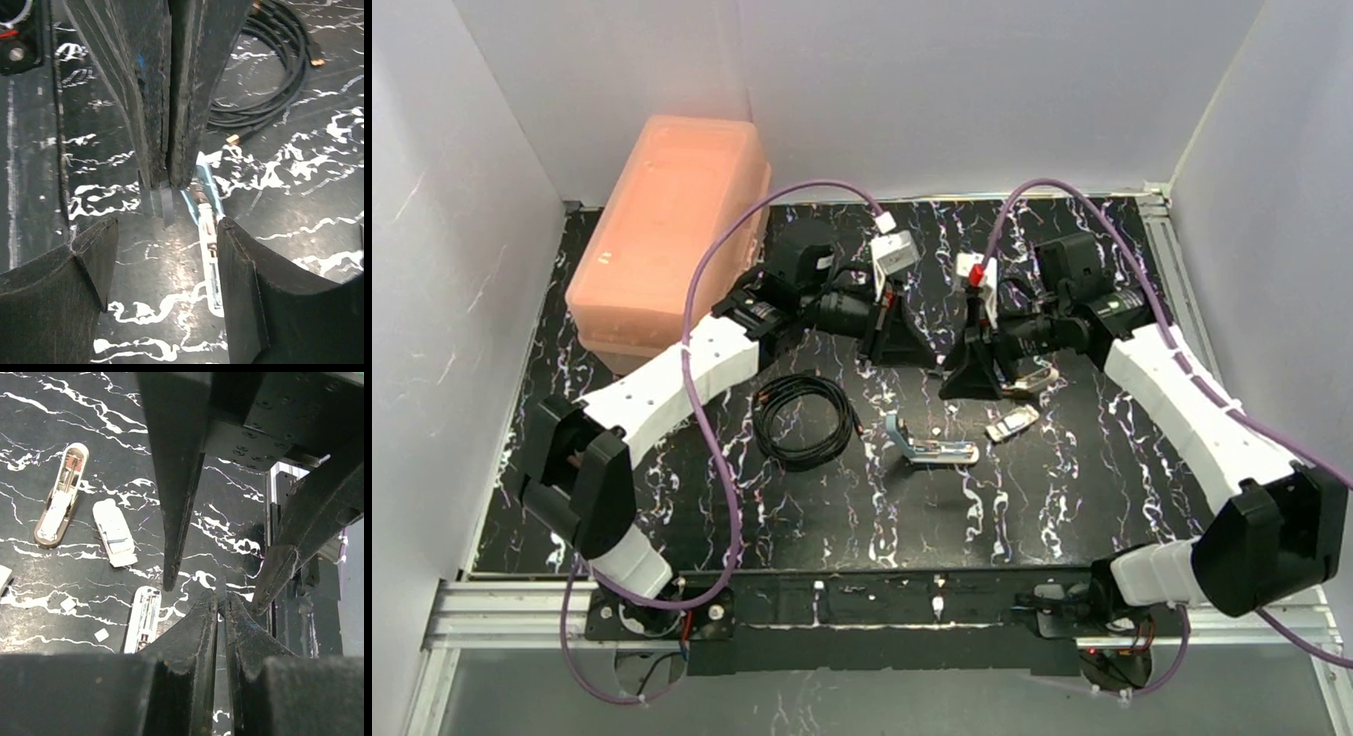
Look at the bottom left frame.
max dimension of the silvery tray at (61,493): 11.4 cm
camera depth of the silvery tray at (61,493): 35.6 cm
